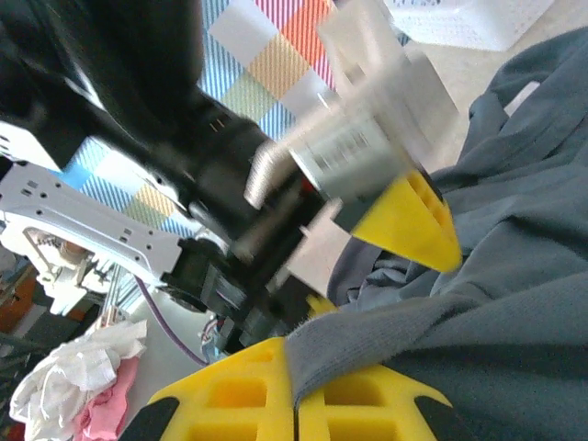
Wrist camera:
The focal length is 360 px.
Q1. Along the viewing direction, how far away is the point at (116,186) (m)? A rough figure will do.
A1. 0.71 m

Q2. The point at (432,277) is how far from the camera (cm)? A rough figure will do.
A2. 30 cm

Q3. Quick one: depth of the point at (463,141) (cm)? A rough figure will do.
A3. 42 cm

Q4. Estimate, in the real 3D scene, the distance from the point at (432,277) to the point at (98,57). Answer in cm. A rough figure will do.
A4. 28 cm

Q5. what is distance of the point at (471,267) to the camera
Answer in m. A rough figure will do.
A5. 0.21 m

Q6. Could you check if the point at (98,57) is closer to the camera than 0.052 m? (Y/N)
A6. N

